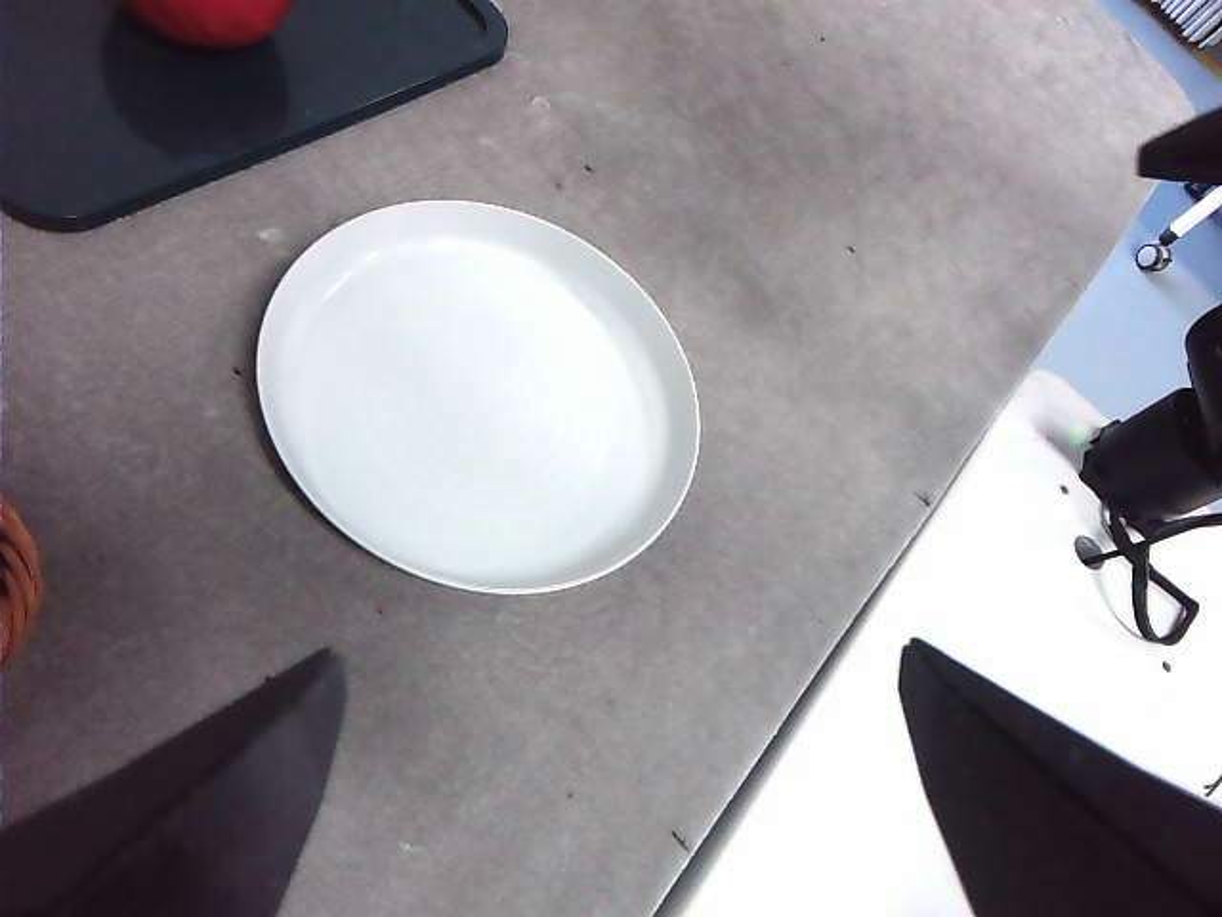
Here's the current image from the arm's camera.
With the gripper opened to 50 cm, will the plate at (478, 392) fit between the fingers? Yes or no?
yes
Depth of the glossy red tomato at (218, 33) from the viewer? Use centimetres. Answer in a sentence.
The camera sees the glossy red tomato at (218, 33) at a depth of 38 cm.
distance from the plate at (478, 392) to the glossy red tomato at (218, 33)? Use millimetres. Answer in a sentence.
The plate at (478, 392) and the glossy red tomato at (218, 33) are 193 mm apart.
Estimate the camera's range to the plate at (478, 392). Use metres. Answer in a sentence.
In camera coordinates, the plate at (478, 392) has a depth of 0.37 m.
